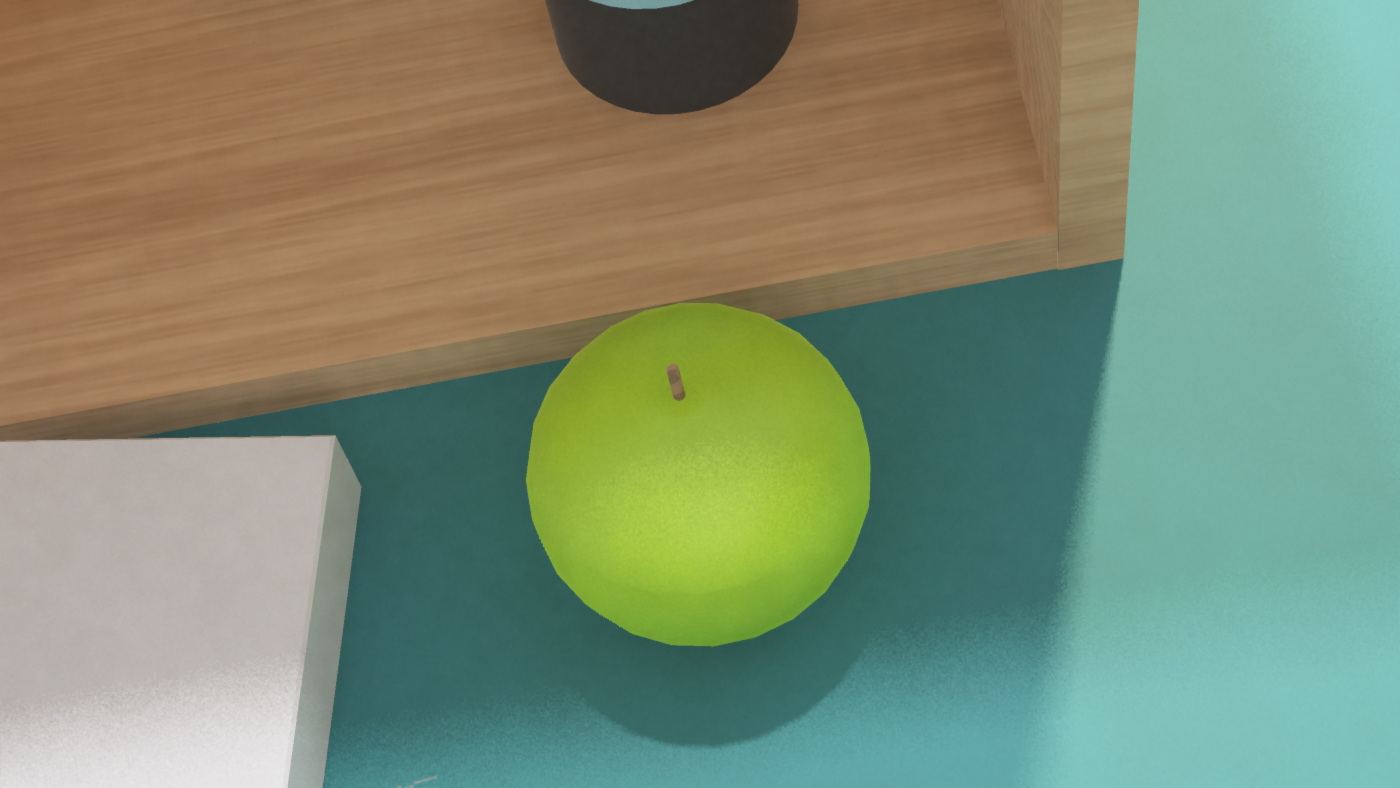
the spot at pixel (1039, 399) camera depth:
21.7 in
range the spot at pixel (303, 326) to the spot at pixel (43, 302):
2.5 in
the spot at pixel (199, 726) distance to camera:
19.9 in
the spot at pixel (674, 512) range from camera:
18.9 in
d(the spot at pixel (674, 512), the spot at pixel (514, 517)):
3.2 in
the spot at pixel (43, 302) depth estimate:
22.8 in
